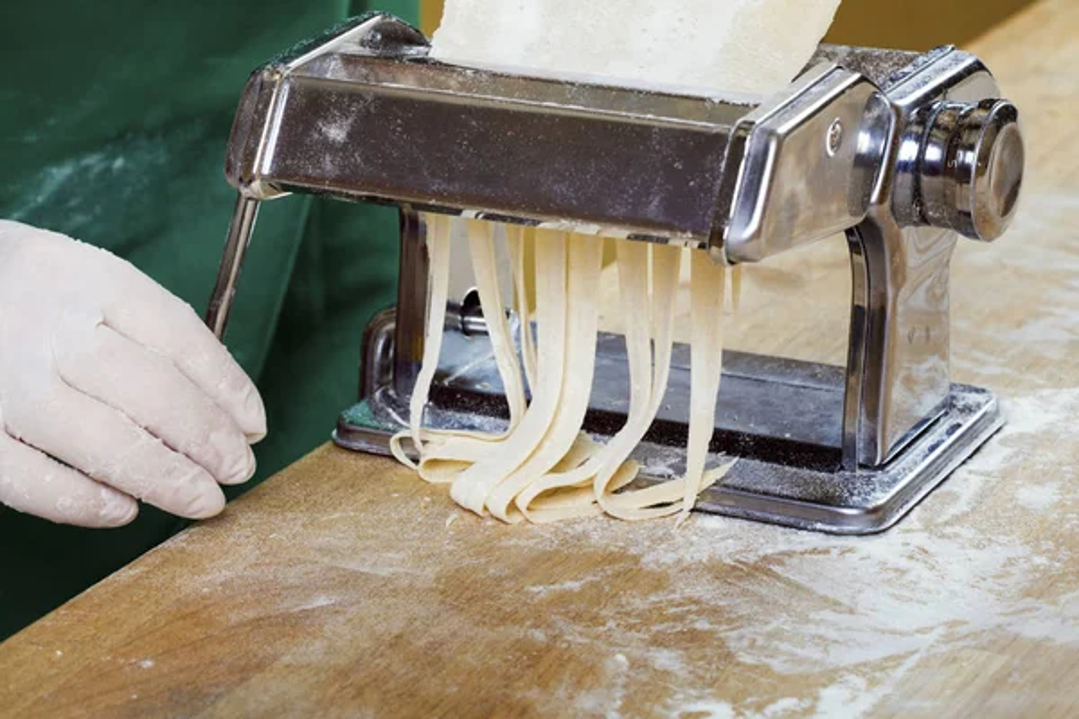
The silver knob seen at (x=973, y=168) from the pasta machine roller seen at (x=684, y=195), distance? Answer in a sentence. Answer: A string stretched from the silver knob seen at (x=973, y=168) to the pasta machine roller seen at (x=684, y=195) would measure 9.1 cm.
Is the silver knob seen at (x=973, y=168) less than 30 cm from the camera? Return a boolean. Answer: False
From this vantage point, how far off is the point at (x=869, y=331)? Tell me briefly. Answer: The point at (x=869, y=331) sits 72.9 cm from the camera.
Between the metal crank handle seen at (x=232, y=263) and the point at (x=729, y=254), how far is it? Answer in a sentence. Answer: From the point at (x=729, y=254) to the metal crank handle seen at (x=232, y=263) it is 16.1 cm.
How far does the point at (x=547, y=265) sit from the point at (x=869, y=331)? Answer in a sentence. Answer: The point at (x=869, y=331) and the point at (x=547, y=265) sit about 9.6 cm from each other.
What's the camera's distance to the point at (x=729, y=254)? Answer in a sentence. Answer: From the viewpoint of this photo, the point at (x=729, y=254) is 64.9 cm away.
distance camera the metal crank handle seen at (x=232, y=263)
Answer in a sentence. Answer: The estimated depth of the metal crank handle seen at (x=232, y=263) from the camera is 73.2 cm.
